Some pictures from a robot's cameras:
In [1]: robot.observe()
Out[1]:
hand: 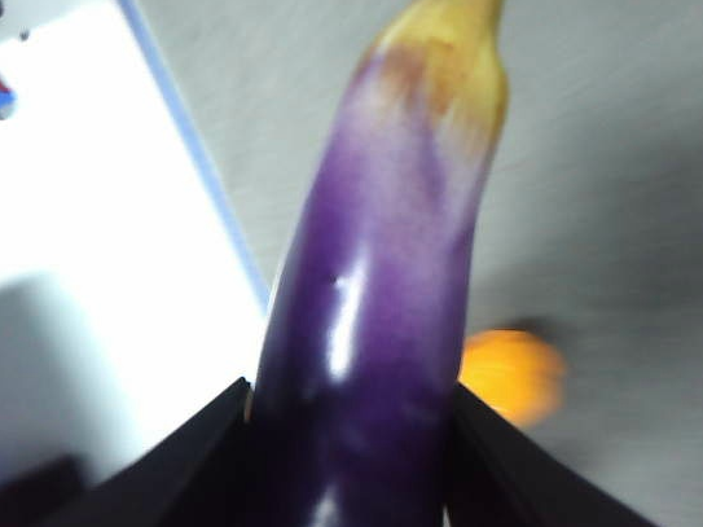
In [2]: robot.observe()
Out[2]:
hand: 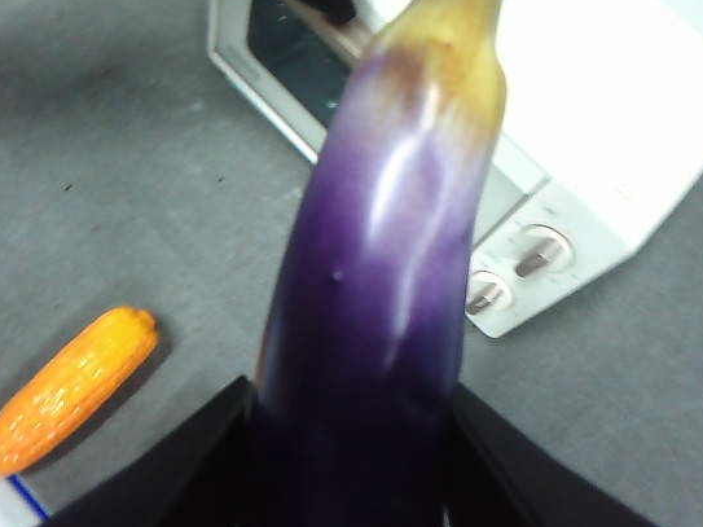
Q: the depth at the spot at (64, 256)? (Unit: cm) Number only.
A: 44.6
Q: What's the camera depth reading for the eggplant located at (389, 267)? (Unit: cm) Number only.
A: 8.7
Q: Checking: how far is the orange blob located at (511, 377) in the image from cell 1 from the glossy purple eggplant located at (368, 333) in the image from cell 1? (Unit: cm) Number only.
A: 20.3
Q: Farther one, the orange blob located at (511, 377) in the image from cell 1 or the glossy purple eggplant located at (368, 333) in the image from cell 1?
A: orange blob
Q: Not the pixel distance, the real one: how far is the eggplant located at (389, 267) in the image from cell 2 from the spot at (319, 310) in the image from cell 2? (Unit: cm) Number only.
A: 1.2
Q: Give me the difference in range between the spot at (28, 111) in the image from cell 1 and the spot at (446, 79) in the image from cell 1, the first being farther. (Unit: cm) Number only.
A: 22.4
